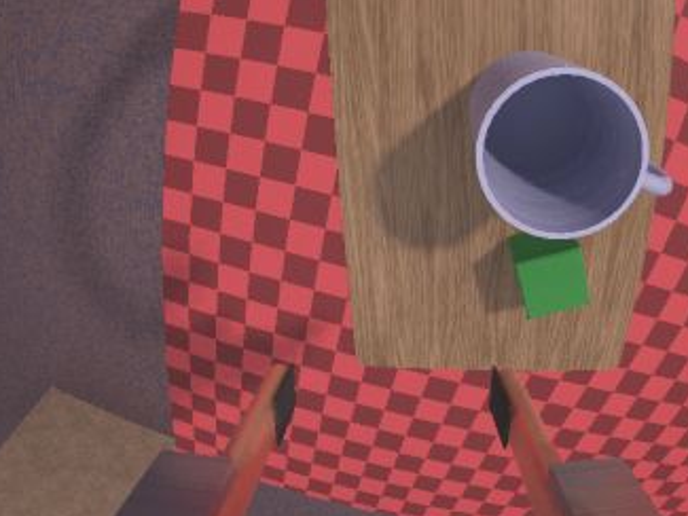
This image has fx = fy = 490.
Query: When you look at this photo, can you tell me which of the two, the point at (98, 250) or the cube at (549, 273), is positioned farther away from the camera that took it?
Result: The point at (98, 250)
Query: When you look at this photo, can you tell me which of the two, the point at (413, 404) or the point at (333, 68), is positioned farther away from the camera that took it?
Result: The point at (413, 404)
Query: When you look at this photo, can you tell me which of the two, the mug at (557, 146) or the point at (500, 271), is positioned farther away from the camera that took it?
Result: The point at (500, 271)
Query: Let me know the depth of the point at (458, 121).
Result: 30.5 centimetres
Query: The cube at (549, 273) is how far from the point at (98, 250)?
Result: 130.8 centimetres
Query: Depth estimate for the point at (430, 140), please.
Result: 31.4 centimetres
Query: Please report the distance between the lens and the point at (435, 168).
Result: 32.3 centimetres
